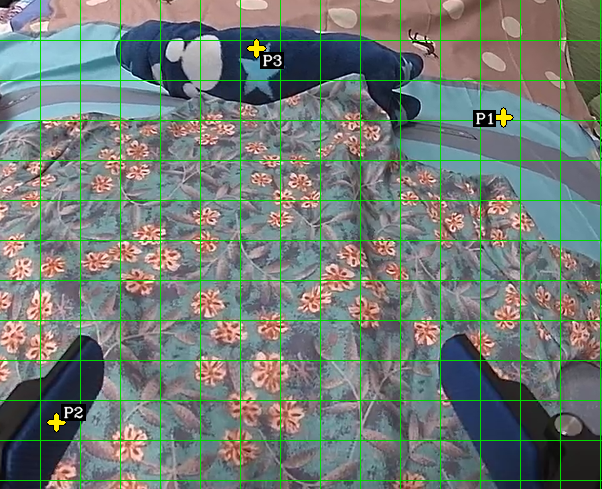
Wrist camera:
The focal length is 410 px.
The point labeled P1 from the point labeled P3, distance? Approx. 49.9cm
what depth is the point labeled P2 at Approx. 7.6cm
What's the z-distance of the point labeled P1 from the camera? Approx. 66.4cm
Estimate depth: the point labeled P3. Approx. 39.5cm
